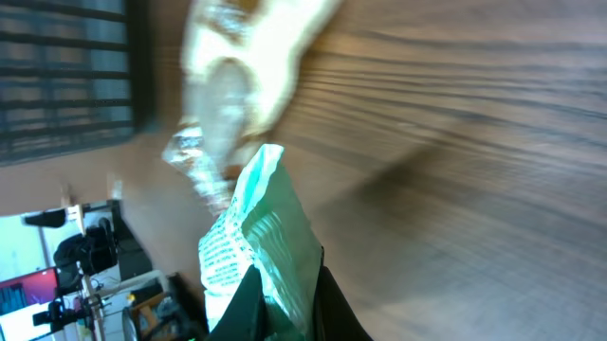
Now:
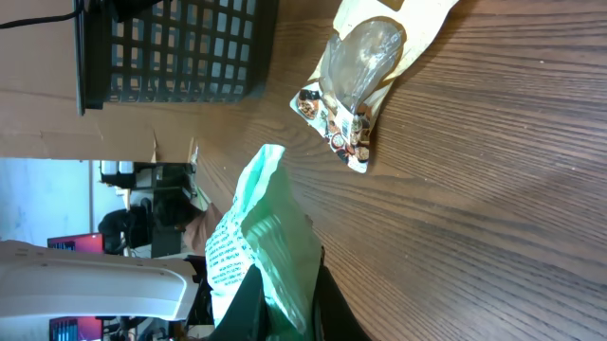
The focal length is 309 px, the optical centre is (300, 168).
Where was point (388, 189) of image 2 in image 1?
hidden
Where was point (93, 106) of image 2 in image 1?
out of view
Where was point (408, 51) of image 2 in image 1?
[264, 105]
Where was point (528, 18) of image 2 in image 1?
[387, 65]
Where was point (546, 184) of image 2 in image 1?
[432, 277]
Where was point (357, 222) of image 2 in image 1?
hidden
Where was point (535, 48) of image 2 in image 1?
[399, 105]
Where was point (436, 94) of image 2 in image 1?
[310, 151]
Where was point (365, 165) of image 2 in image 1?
hidden
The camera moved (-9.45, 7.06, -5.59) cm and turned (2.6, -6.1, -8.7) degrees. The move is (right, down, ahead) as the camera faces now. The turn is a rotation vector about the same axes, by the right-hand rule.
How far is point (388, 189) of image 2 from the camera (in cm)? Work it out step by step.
In image 1: hidden, so can't triangulate
Estimated depth ≈ 33.5 cm
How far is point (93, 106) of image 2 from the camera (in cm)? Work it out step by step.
In image 1: out of view, so can't triangulate
Estimated depth ≈ 43.3 cm
